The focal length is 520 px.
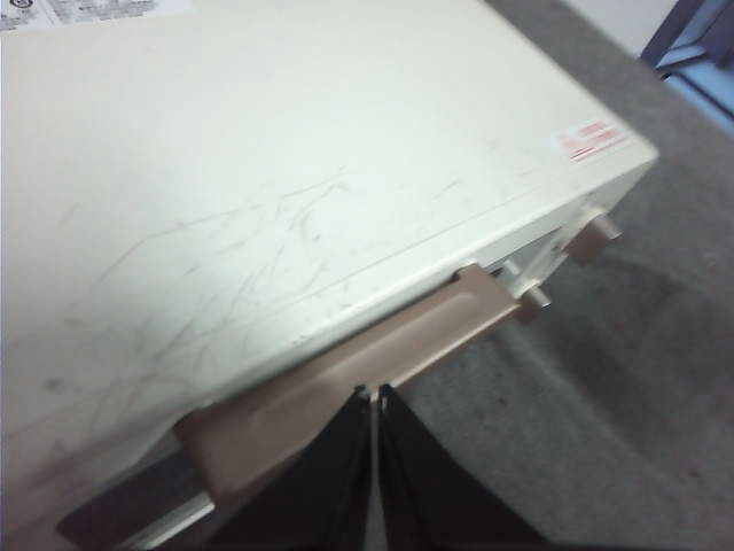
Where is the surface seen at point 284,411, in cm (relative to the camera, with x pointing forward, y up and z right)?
(16.7, -4.3, -2.9)

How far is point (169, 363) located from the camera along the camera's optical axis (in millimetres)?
152

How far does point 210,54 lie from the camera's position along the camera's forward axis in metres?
0.240

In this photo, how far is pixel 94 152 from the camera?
0.190 metres

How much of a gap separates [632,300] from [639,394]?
0.106m

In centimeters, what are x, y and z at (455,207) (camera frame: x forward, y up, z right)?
(22.3, 3.0, 3.4)

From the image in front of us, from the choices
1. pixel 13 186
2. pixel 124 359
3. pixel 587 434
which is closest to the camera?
pixel 124 359

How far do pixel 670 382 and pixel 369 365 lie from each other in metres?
0.392

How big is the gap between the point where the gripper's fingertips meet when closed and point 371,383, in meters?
0.049

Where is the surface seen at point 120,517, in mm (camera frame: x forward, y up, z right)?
(191, -88, -93)

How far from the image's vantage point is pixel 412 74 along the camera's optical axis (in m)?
0.274

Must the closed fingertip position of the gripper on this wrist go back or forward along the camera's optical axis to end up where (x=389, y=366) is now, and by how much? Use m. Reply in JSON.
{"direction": "forward", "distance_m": 0.053}

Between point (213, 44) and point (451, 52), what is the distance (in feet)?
0.431

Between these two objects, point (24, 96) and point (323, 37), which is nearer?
point (24, 96)

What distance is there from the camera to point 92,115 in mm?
200

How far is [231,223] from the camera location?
18.7cm

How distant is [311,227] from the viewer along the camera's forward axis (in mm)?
196

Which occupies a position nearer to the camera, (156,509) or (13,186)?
(13,186)

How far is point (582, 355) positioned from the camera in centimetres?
45.9

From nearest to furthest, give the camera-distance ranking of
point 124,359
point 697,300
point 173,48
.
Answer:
point 124,359
point 173,48
point 697,300

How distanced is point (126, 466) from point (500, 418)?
30.3cm

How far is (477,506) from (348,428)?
0.030m

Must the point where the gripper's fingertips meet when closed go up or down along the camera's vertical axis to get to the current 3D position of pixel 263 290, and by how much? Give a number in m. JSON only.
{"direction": "up", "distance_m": 0.022}

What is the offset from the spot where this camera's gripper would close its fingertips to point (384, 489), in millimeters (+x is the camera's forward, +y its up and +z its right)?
(-32, -14, 2)

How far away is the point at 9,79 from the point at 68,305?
109mm

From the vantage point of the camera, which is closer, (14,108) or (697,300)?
(14,108)

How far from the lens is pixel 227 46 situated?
247mm
